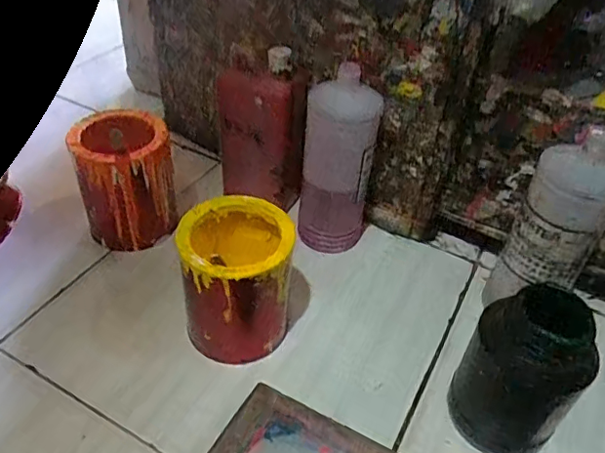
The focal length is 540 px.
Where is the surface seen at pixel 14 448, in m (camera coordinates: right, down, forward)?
(-0.259, 0.200, 0.487)

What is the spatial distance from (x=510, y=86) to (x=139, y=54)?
0.58 meters

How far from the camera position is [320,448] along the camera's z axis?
0.46 metres

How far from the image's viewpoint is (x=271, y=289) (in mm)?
505

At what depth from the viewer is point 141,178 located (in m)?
0.60

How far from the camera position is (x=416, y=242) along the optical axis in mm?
708

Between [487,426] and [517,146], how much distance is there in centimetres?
29.1

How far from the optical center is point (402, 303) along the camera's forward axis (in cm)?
65.2

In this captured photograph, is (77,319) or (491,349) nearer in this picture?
(491,349)

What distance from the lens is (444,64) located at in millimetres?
542

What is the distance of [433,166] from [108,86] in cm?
61.9

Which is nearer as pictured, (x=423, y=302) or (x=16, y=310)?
(x=16, y=310)

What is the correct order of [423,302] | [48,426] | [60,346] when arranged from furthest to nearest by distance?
[423,302] > [60,346] > [48,426]

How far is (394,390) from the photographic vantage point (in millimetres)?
584

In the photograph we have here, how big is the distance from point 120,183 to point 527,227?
1.398ft

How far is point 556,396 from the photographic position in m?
0.44

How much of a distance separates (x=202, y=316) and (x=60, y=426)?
0.528ft

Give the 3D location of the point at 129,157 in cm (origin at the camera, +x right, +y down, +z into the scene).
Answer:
(-18.6, -7.4, 58.2)

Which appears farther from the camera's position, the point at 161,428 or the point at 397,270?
the point at 397,270

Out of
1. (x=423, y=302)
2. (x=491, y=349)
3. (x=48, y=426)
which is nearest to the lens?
(x=491, y=349)

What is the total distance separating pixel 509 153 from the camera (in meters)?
0.59

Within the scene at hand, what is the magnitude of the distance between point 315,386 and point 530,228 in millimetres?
276

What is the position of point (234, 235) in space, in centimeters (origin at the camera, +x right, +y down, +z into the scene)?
(-7.2, 1.0, 57.5)
